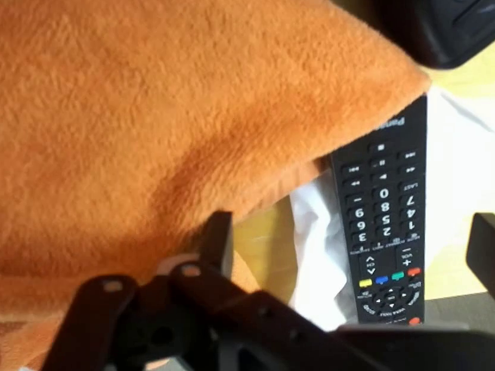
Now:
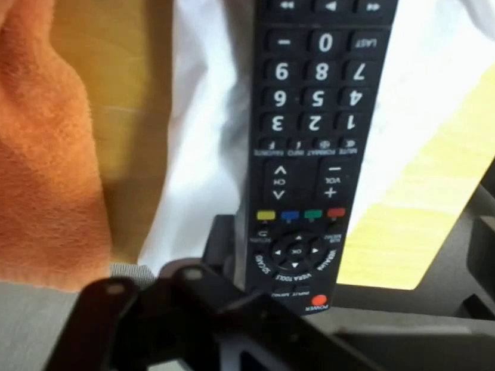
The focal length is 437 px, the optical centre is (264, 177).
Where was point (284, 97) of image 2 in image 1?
[363, 224]
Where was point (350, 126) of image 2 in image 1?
[411, 227]
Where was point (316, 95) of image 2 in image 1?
[385, 218]
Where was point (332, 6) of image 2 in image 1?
[384, 176]
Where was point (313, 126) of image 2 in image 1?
[386, 233]
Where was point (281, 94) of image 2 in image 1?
[361, 223]
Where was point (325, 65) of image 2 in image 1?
[386, 203]
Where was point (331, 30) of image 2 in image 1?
[386, 186]
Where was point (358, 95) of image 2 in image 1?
[413, 211]
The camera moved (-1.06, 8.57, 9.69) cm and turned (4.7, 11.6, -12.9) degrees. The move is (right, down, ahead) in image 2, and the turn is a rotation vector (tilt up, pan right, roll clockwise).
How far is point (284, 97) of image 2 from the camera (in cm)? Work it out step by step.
Same point in image 1: (363, 224)
Lens distortion: small
Corrected for the turn = (363, 224) rotated by (-4.7, -11.6, 12.9) degrees = (257, 270)
Parallax in y = 270 - 97 = 173 px
Pixels from centre = 270 - 177 = 93 px
Depth = (focal length * move down - pixels from centre * move ahead) / parallax = (437 * 8.57 - 93 * 9.69) / 173 = (3745.09 - 901.17) / 173 = 2843.92 / 173 = 16.4 cm
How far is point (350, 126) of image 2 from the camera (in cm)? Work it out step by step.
Same point in image 1: (411, 227)
Lens distortion: small
Corrected for the turn = (411, 227) rotated by (-4.7, -11.6, 12.9) degrees = (302, 282)
Parallax in y = 282 - 126 = 156 px
Pixels from centre = 282 - 177 = 105 px
Depth = (focal length * move down - pixels from centre * move ahead) / parallax = (437 * 8.57 - 105 * 9.69) / 156 = (3745.09 - 1017.45) / 156 = 2727.64 / 156 = 17.5 cm
